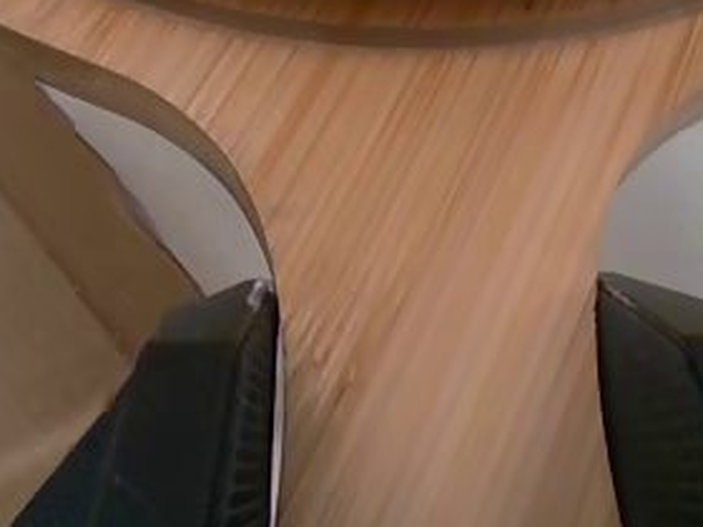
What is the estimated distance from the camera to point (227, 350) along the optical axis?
80mm

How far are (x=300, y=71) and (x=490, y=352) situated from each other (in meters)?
0.039

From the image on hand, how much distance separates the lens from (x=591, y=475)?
9.0cm

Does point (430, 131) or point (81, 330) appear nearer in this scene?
point (430, 131)

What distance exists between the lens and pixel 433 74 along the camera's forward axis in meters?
0.111

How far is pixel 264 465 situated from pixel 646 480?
0.031 meters

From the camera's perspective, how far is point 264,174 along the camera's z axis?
0.349 feet

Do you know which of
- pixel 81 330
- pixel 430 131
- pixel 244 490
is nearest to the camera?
pixel 244 490

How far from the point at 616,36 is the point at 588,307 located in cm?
3.4

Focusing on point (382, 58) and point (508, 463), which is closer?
point (508, 463)

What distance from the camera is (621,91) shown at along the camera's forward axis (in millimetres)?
110

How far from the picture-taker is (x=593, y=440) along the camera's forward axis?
91 millimetres

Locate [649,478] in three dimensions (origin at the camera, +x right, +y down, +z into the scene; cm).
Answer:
(2.4, 1.7, 8.1)

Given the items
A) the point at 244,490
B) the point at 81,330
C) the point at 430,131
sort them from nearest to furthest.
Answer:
1. the point at 244,490
2. the point at 430,131
3. the point at 81,330

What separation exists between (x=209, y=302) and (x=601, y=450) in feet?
0.127

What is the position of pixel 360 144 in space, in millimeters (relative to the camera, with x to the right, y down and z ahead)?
(1, -13, 107)

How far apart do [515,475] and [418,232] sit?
2.7 centimetres

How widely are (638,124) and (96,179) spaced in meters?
0.131

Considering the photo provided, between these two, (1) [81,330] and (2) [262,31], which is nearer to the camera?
(2) [262,31]

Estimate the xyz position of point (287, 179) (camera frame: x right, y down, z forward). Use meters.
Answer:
(-0.007, -0.009, 0.106)

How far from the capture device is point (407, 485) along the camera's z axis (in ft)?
0.295

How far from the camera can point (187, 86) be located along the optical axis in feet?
0.365

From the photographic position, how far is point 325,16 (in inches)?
4.41
